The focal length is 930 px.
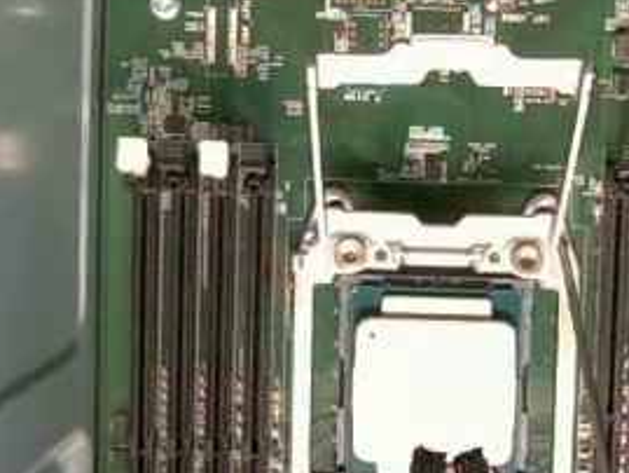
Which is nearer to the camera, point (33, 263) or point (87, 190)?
point (33, 263)

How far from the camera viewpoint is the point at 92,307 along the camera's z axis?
260 millimetres

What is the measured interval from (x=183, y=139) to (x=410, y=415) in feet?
0.315

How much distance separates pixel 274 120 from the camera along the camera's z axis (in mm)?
253

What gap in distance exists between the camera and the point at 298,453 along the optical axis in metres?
0.260

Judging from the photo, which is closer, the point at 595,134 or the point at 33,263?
the point at 33,263

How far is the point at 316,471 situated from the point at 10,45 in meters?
0.137

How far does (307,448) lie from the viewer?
0.260m

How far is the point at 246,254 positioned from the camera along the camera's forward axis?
0.840 feet

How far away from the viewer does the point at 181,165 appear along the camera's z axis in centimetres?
23.8

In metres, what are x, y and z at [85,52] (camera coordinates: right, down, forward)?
(-0.060, -0.049, 0.249)

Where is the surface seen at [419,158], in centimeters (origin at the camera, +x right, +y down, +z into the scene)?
(2.9, -2.1, 25.0)

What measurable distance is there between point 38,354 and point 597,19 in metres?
0.166

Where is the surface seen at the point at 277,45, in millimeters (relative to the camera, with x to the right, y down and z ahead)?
(-10, -52, 251)

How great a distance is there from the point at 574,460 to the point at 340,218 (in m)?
0.094

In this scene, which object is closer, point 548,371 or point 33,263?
point 33,263

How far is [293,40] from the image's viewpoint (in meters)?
0.250

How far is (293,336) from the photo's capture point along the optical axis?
25.7 cm

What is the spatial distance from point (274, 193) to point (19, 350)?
2.99 inches

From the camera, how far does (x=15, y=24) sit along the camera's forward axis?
207 mm

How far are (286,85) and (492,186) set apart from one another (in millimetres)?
62
